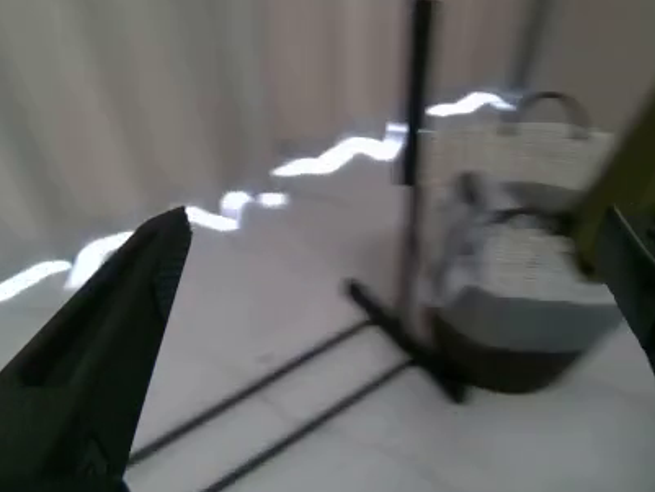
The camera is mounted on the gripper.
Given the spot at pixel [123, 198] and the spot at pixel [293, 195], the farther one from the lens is the spot at pixel [293, 195].
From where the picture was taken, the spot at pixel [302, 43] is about 1.40 m away.
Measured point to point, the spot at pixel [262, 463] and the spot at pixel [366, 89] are 1.11 m apart.
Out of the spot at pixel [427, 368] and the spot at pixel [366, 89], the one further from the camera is the spot at pixel [366, 89].
